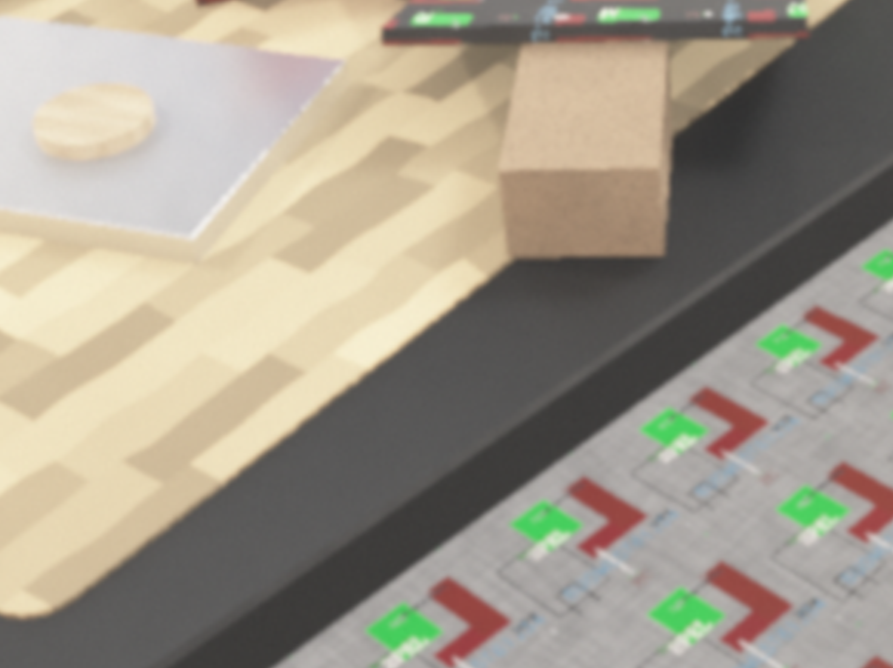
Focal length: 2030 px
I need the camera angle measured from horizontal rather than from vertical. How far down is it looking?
37 deg
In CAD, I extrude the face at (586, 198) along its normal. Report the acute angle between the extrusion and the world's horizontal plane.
0 deg
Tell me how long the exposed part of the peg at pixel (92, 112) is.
0.006 metres
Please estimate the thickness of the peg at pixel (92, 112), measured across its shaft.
0.042 metres
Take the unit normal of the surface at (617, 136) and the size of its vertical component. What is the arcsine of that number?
90 deg
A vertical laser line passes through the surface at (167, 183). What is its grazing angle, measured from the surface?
90 deg
